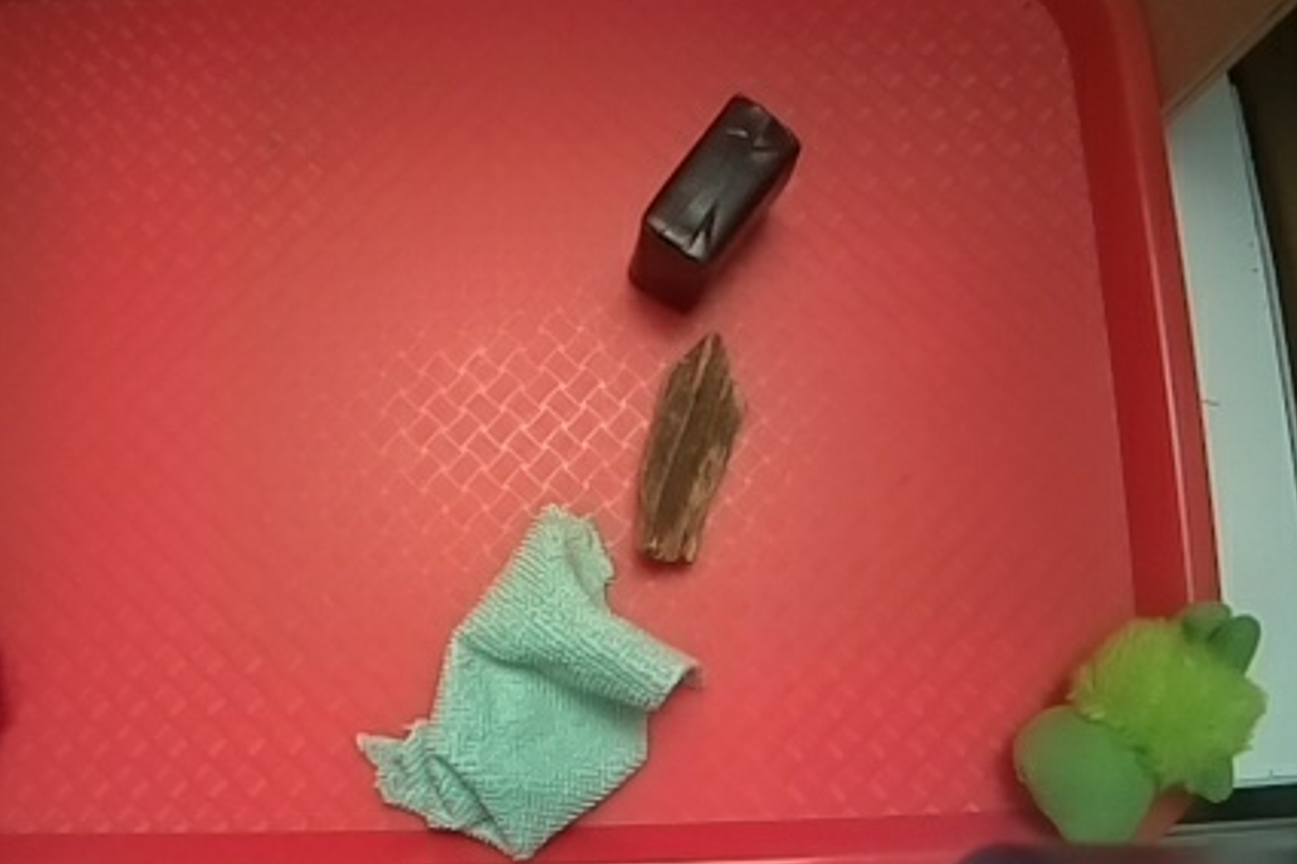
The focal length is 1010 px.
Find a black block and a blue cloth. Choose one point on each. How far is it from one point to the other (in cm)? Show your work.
Black block: at (715, 196), depth: about 25.5 cm
Blue cloth: at (547, 685), depth: about 27.0 cm
Offset across the image: about 13.3 cm
Depth offset = 27.0 - 25.5 = 1.5 cm
Total distance = sqrt(offset across the image^2 + depth offset^2) = sqrt(13.3^2 + 1.5^2) = 13.4 cm
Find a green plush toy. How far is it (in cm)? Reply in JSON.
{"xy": [1145, 722], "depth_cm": 24.7}
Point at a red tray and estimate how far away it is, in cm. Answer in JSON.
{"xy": [184, 16], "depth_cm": 30.9}
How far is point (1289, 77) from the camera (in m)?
0.281
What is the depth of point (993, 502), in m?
0.286
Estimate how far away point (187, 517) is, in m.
0.292
